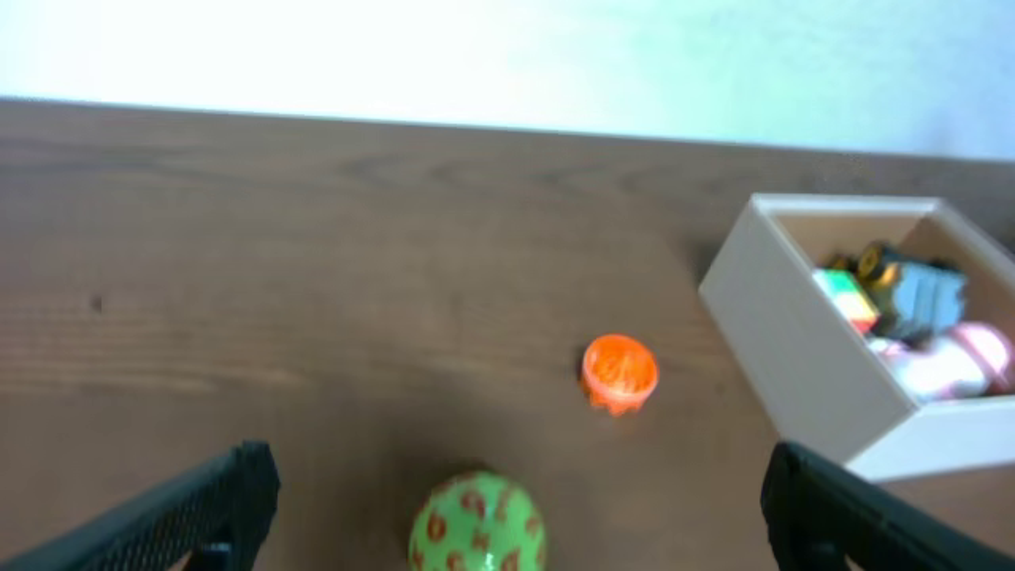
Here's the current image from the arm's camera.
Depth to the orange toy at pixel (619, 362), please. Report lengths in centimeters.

Around 36 centimeters.

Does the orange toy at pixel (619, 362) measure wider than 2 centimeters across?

Yep.

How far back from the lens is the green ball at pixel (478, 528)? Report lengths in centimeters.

Around 23 centimeters.

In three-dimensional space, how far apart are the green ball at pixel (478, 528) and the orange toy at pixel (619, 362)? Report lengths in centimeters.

Around 17 centimeters.

